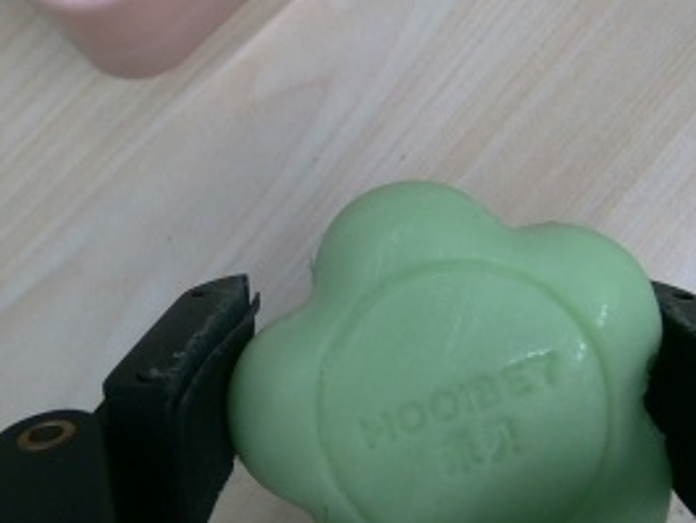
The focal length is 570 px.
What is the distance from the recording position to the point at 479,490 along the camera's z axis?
7.3 centimetres

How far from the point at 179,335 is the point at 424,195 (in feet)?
0.127

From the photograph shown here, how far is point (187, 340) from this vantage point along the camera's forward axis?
0.077 metres

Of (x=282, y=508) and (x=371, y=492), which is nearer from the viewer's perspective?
(x=371, y=492)

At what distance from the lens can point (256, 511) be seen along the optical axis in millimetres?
154

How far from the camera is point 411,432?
2.91 inches

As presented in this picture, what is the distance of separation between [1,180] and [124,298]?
0.052 meters

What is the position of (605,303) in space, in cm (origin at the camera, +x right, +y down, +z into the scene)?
(3.5, 0.6, 7.5)

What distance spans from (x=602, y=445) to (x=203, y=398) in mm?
54

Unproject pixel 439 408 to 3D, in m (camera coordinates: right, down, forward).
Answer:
(0.012, 0.019, 0.073)

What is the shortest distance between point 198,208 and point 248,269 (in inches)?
0.91

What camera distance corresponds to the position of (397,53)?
0.560 feet

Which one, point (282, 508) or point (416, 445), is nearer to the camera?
point (416, 445)

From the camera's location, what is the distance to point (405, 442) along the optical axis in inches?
2.91

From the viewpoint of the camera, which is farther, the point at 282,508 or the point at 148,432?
the point at 282,508

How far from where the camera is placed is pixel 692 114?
161 millimetres

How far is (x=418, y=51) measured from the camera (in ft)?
0.558

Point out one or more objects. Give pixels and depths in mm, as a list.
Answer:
- flower-shaped green soap (450,392): 73 mm
- pink soap dish (143,6): 155 mm
